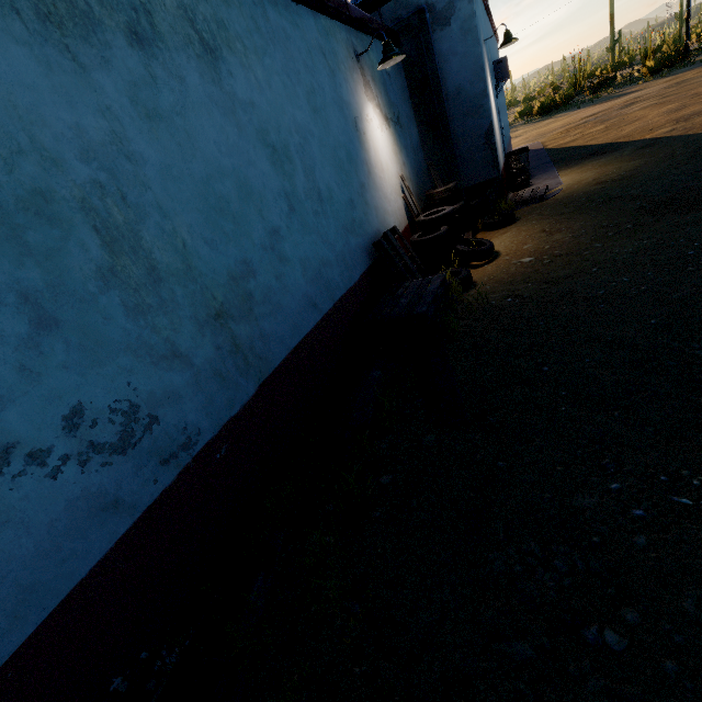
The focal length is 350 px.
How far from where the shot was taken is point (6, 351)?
63.6 inches

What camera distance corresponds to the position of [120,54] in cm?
224

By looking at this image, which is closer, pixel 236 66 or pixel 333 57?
pixel 236 66

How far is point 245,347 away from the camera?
289cm

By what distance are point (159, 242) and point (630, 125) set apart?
17.2 meters

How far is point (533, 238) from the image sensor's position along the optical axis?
6.05 metres

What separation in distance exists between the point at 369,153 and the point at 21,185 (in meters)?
4.95

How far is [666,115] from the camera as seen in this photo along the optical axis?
461 inches

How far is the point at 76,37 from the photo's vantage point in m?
2.03

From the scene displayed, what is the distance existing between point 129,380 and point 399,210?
582cm

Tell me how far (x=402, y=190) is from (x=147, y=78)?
5.25 m

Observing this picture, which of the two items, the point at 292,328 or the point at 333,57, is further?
the point at 333,57

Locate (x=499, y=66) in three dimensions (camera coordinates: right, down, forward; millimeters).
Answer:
(4297, -8230, 10148)

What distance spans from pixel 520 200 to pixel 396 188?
4.18 m

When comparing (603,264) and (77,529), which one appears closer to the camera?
(77,529)

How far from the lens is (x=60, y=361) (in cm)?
179

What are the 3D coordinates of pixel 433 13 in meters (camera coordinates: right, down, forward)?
(1.71, -6.97, 7.25)

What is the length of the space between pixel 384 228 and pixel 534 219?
3334 millimetres

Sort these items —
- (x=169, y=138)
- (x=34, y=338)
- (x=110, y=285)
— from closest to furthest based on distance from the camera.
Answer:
(x=34, y=338), (x=110, y=285), (x=169, y=138)

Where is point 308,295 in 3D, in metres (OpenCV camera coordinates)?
(-0.45, -0.59, 3.75)

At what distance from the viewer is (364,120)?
5.63 meters

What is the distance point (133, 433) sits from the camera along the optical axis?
2.06m

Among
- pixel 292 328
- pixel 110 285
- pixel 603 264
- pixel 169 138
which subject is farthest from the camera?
pixel 603 264
